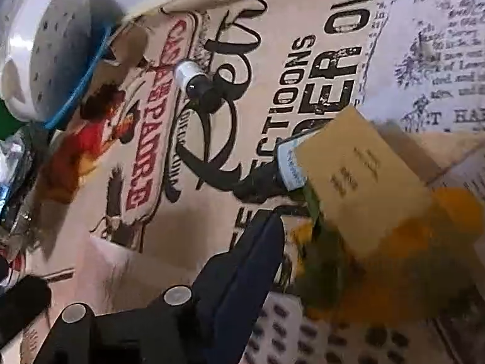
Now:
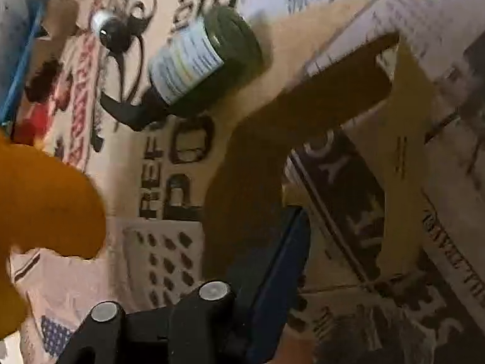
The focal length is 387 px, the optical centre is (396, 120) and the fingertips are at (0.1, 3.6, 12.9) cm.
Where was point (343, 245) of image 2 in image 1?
[446, 339]
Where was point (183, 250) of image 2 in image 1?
[277, 320]
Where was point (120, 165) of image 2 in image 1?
[211, 228]
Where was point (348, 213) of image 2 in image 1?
[452, 316]
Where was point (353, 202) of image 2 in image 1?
[457, 307]
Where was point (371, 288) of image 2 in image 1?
out of view
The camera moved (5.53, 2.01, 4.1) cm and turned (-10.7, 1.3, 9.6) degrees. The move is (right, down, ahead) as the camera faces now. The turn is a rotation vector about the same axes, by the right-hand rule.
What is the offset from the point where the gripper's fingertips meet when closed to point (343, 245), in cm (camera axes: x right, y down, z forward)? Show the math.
Same point in image 1: (446, 339)
Lens distortion: too large to triangulate
Depth ≈ 14.5 cm
Right of the camera ≈ -2.1 cm
Down from the camera ≈ 4.9 cm
From the fingertips = (right, down, depth) - fingertips = (-2.1, 4.9, 14.5) - (0.1, 3.6, 12.9) = (-2.2, 1.3, 1.6) cm
Is that point where the fingertips would close? maybe
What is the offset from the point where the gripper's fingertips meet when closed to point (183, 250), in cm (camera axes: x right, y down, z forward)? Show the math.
Same point in image 1: (277, 320)
Lens distortion: too large to triangulate
Depth ≈ 17.4 cm
Right of the camera ≈ -11.3 cm
Down from the camera ≈ 6.9 cm
From the fingertips = (right, down, depth) - fingertips = (-11.3, 6.9, 17.4) - (0.1, 3.6, 12.9) = (-11.4, 3.3, 4.5) cm
Is that point where the fingertips would close? no
